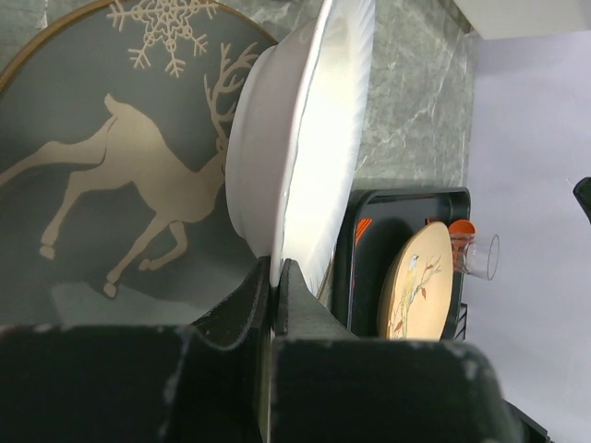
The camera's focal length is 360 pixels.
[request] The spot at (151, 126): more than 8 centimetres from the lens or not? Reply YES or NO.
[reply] YES.
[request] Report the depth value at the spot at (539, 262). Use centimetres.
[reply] 59.6 centimetres.
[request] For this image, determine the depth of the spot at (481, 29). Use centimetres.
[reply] 46.7 centimetres.
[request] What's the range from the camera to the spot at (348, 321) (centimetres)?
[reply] 30.3 centimetres.
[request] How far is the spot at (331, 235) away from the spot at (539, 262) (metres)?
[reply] 0.521 metres.
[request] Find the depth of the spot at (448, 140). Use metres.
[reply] 0.507 metres.
